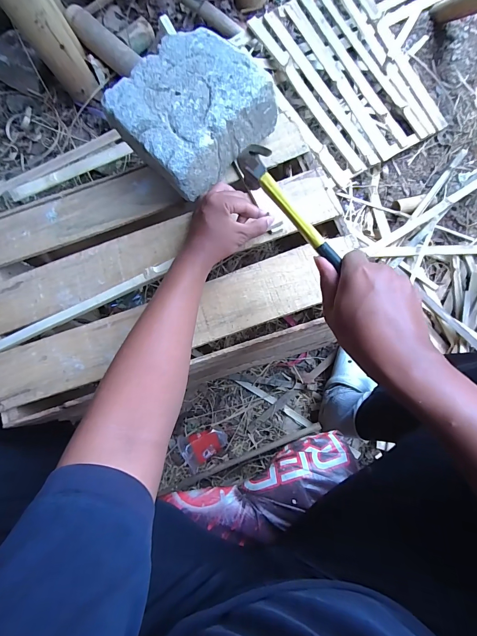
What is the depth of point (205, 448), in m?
0.71
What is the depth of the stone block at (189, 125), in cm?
47.6
